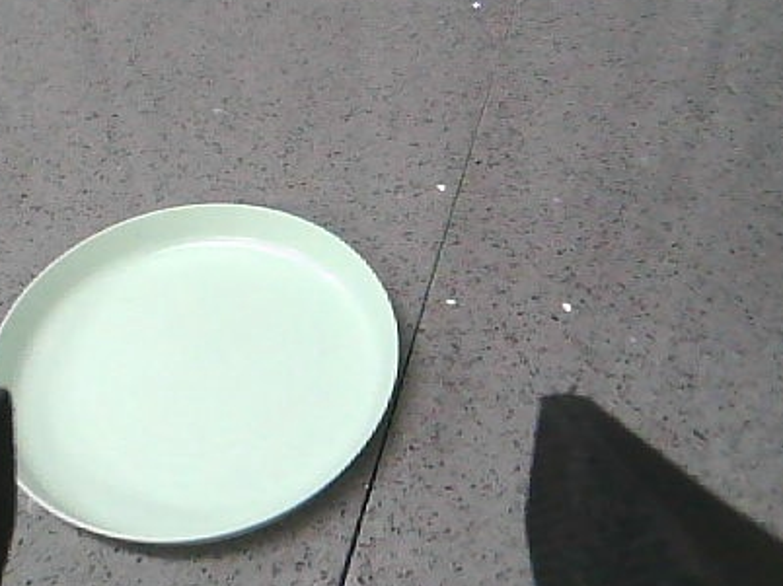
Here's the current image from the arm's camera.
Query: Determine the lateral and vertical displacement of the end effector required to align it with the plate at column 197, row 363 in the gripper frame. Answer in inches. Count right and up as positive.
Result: [-1.4, -6.2]
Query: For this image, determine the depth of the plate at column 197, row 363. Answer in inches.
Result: 18.0
